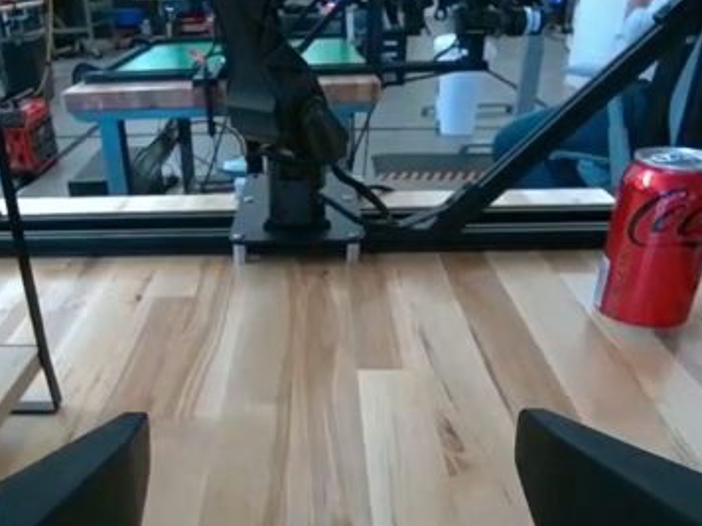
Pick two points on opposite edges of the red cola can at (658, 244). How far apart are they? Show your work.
Actual span ≈ 12.7 cm
Opposite edges: (637, 326), (684, 149)
Span in the image = √((684 − 637)² + (326 − 149)²) = 183 px
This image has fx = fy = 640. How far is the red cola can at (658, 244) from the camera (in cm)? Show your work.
Distance from the camera = focal length × actual span / span in the image = 640 × 12.7 / 183 = 44.4 cm
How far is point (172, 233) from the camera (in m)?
0.627
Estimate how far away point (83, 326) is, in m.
0.508
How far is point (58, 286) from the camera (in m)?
0.572
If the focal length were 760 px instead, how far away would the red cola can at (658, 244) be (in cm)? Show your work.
Distance from the camera = focal length × actual span / span in the image = 760 × 12.7 / 183 = 52.7 cm
